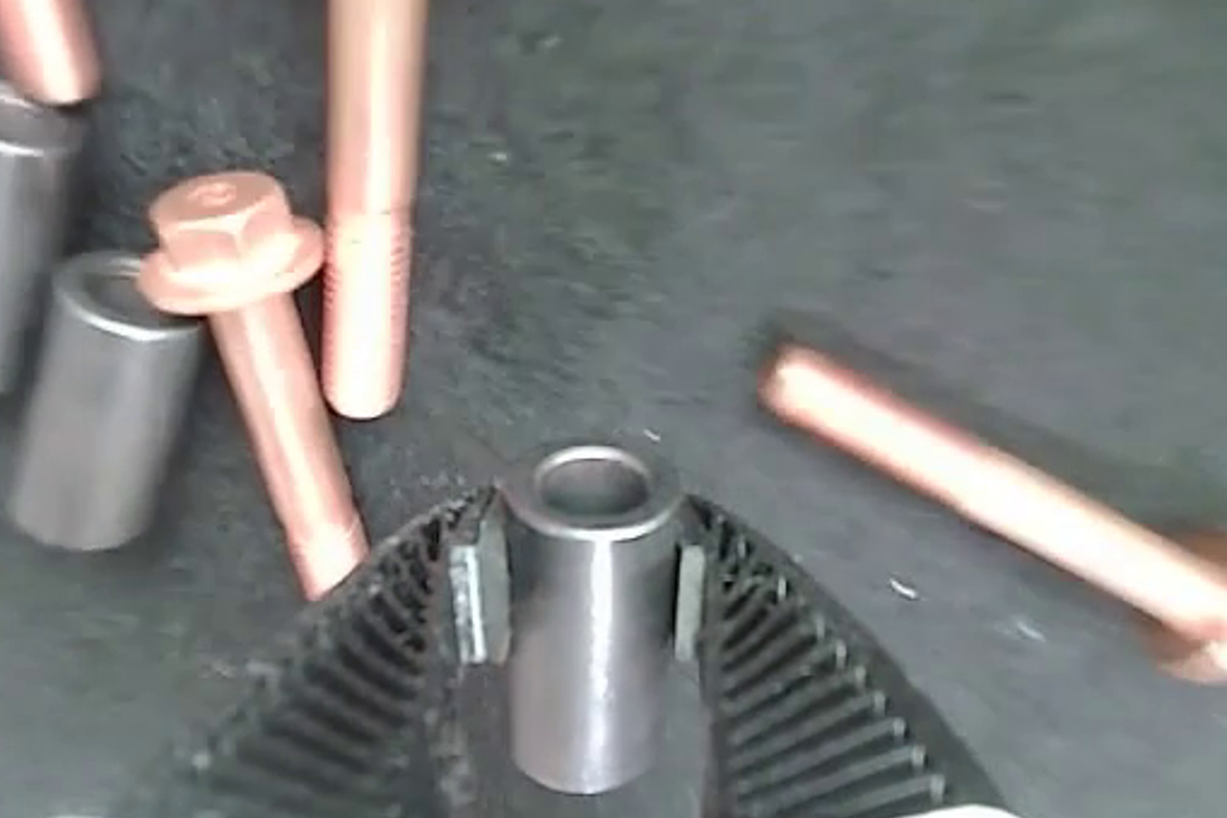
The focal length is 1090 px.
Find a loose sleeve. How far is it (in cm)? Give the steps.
Pixel: (107, 394)
Edges: (78, 552), (139, 266)
Size in the image = sqrt((139 - 78)^2 + (552 - 266)^2) = 292 px
Actual size: about 4.0 cm
Depth = focal length * actual size / size in the image = 1090 * 4.0 / 292 = 14.9 cm
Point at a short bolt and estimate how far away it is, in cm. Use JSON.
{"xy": [266, 384], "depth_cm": 14.2}
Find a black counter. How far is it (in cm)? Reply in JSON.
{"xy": [1008, 80], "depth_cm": 13.4}
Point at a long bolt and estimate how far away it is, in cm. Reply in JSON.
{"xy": [370, 80], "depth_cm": 12.4}
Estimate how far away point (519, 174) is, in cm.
14.1
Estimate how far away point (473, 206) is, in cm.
14.3
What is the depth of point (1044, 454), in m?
0.16
